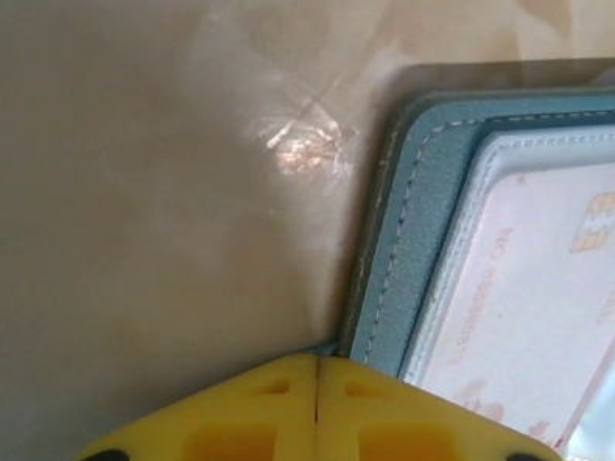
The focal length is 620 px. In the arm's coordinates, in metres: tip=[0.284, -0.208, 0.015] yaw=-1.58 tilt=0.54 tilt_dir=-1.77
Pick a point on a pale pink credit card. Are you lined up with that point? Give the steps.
Pale pink credit card: pixel (555, 268)
Where the gripper would land: (308, 375)
Gap right in the picture ≈ 0.040 m
Gap up in the picture ≈ 0.011 m
Picture right, in the arm's axes = (cos(yaw), sin(yaw)) = (cos(-1.58), sin(-1.58)) = (-0.009, -1.000)
Picture up, in the arm's axes = (-sin(yaw), cos(yaw)) = (1.000, -0.009)
Move = gap right × picture right + gap up × picture up = 0.040 × (-0.009, -1.000) + 0.011 × (1.000, -0.009) = (0.011, -0.040) m
Target = tip + move = (0.284, -0.208) + (0.011, -0.040) = (0.295, -0.248) m
Length of the move = √(0.011² + (-0.040)²) = 0.041 m
Lined up (within 0.02 m)? 0.041 ≥ 0.02, so no
